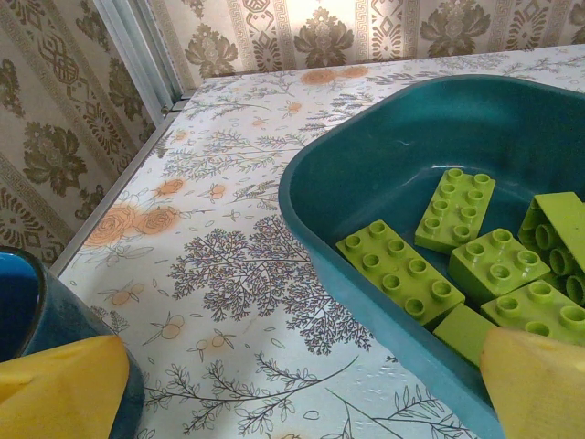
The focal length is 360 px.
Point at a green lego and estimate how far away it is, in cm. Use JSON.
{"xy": [453, 215], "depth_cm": 20.5}
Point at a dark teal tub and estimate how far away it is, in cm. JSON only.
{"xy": [513, 130], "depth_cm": 20.6}
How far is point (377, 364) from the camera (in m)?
0.168
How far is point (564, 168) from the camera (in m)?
0.194
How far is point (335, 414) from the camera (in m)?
0.156
